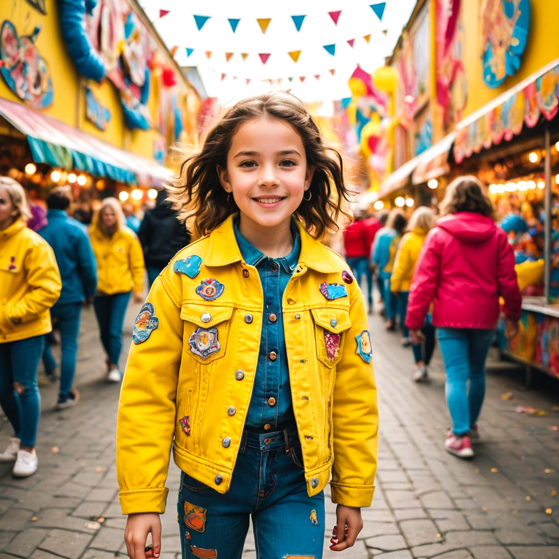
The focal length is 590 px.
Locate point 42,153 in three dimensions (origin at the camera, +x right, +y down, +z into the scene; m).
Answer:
(-3.00, -1.59, 7.44)

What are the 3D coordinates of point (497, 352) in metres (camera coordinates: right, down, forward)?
(2.90, 0.98, 7.80)

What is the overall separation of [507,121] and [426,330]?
2.43m

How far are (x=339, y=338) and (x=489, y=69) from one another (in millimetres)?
8315

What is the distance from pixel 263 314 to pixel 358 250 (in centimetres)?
953

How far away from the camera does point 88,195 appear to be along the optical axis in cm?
1303

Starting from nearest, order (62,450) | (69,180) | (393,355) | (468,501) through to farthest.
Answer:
1. (468,501)
2. (62,450)
3. (393,355)
4. (69,180)

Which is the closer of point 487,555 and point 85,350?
point 487,555

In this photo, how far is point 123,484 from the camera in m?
1.64

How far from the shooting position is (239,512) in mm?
1711

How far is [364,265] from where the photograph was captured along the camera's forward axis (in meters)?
11.2

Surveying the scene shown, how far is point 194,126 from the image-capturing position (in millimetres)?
27094

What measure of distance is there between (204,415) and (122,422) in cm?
23

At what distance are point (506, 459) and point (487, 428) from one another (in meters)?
0.71

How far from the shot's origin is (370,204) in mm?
21594

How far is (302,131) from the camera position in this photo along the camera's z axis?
1.82 meters

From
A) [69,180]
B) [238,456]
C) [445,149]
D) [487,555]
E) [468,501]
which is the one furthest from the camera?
[69,180]

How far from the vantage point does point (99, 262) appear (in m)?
6.35

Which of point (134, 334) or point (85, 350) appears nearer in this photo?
point (134, 334)

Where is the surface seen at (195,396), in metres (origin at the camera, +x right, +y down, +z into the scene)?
(-0.24, 0.34, 1.69)

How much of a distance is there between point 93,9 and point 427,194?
8603 millimetres

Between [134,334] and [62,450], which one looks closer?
[134,334]

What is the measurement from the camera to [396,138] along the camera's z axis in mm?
19406
